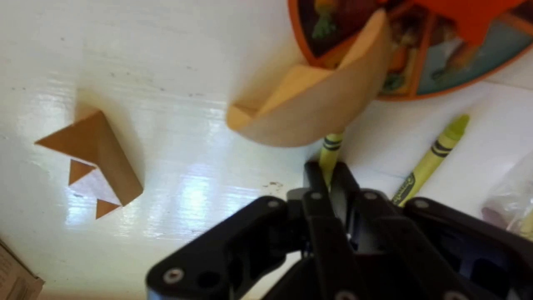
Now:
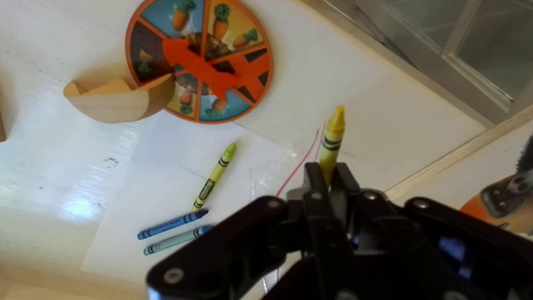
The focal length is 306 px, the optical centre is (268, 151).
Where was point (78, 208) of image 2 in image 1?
hidden
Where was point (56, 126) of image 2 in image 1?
[196, 160]
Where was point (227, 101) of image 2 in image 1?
[483, 44]
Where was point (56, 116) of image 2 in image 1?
[195, 147]
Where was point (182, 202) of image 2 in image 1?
hidden
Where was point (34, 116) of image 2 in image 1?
[168, 153]
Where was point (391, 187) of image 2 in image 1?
out of view
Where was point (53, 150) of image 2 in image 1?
[199, 189]
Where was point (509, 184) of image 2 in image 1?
out of view
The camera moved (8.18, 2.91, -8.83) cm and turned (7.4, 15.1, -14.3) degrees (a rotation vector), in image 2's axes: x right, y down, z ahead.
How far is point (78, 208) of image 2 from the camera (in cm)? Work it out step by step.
In image 1: hidden, so can't triangulate
Depth by eye ≈ 29.6 cm
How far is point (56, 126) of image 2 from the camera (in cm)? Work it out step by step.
In image 1: (196, 160)
Lens distortion: small
Corrected for the turn = (196, 160) rotated by (-7.4, -15.1, 14.3) degrees = (97, 172)
Parallax in y = 172 − 126 = 46 px
Pixels from centre = 172 − 151 = 21 px
Depth = (focal length × move down − pixels from centre × move ahead) ÷ parallax = (306 × 2.91 − 21 × (-8.83)) ÷ 46 = (890.46 − (-185.43)) ÷ 46 = 1075.89 ÷ 46 = 23.4 cm
